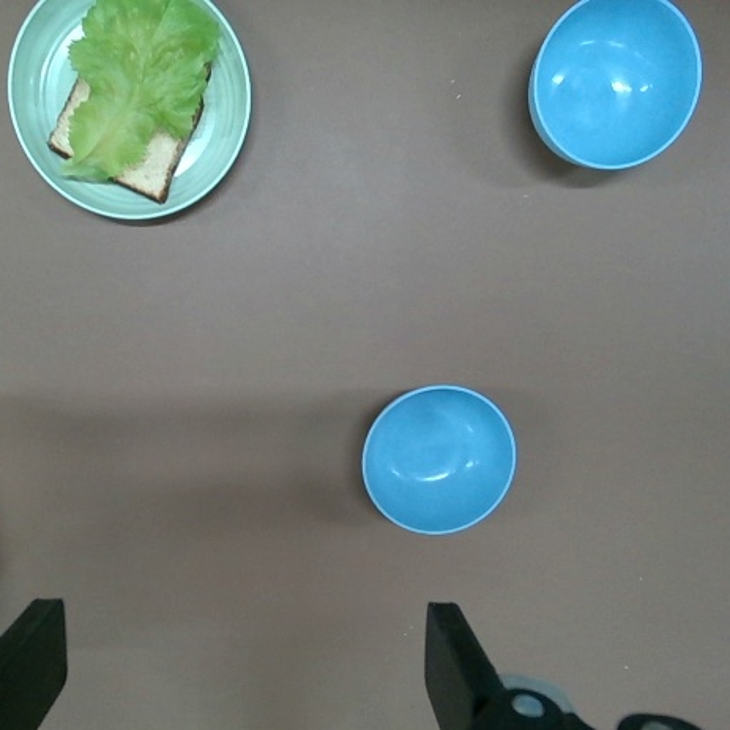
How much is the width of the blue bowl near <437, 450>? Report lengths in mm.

132 mm

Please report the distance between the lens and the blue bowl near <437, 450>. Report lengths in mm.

576 mm

